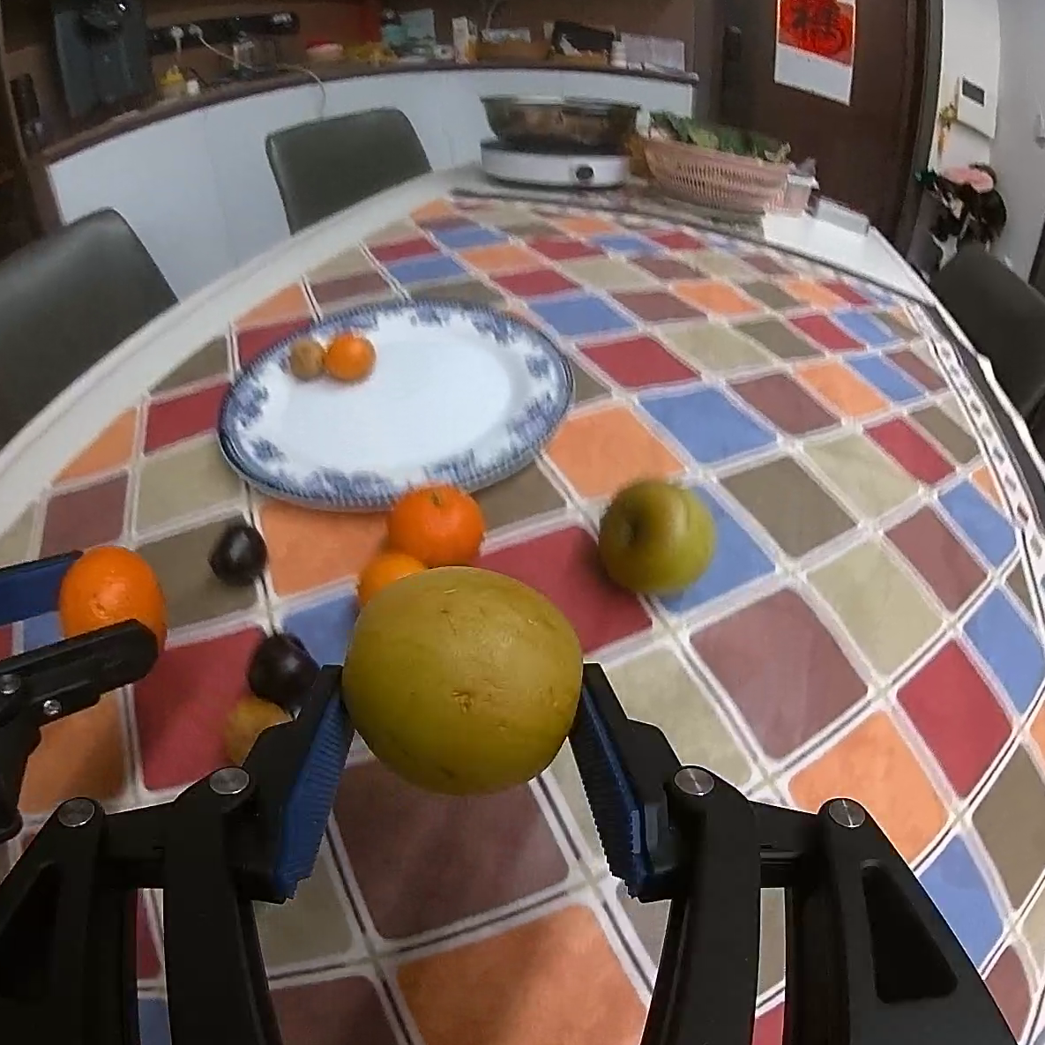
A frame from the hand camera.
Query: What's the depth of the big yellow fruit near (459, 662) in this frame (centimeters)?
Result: 9.2 centimeters
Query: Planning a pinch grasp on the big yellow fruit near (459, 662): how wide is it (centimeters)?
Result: 4.5 centimeters
